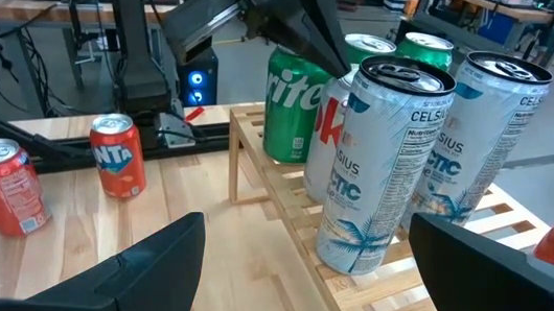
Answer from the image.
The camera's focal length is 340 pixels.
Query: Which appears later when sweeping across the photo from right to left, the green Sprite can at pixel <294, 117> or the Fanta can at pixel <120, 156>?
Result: the Fanta can
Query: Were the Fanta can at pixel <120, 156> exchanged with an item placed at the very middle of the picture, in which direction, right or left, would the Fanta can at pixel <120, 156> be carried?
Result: right
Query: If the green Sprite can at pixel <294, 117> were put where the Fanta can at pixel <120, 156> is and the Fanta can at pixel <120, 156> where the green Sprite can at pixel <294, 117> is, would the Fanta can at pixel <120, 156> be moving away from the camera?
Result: no
